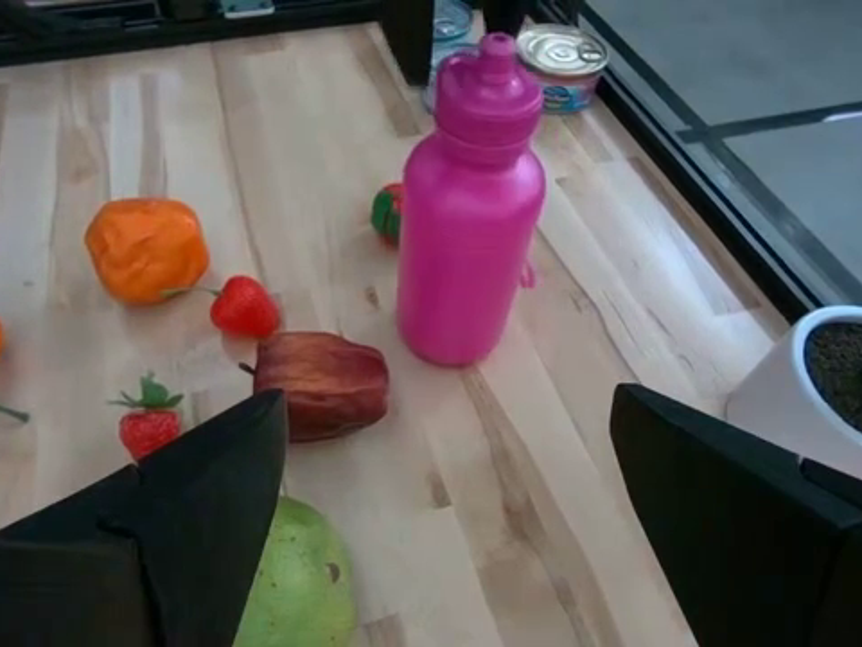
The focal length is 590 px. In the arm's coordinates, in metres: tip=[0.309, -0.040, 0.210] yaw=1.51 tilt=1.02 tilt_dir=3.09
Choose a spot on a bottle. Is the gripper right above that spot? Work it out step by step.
Bottle: at (469, 200)
Going straight down, the gripper lands at: (435, 640)
Gap right in the picture: about 0.016 m
Gap up in the picture: about 0.156 m
Picture right, in the arm's axes = (cos(yaw), sin(yaw)) = (cos(1.51), sin(1.51)) = (0.061, 0.998)
Picture up, in the arm's axes = (-sin(yaw), cos(yaw)) = (-0.998, 0.061)
Move = gap right * picture right + gap up * picture up = 0.016 * (0.061, 0.998) + 0.156 * (-0.998, 0.061) = (-0.155, 0.025) m
Goal = tip + move = (0.309, -0.040) + (-0.155, 0.025) = (0.154, -0.015) m
Distance to move = sqrt((-0.155)^2 + 0.025^2) = 0.157 m
Lined up (within 0.02 m)? 0.157 >= 0.02, so no
